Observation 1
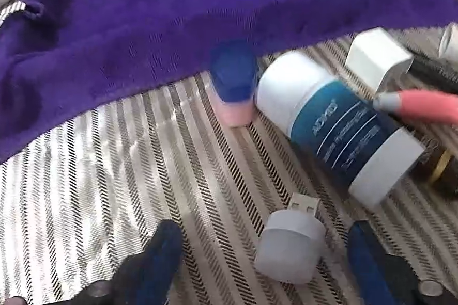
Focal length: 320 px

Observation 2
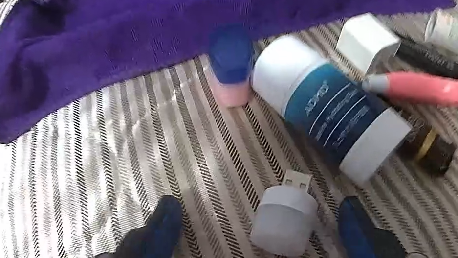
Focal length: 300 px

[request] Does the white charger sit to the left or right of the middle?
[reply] right
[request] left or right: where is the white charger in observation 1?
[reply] right
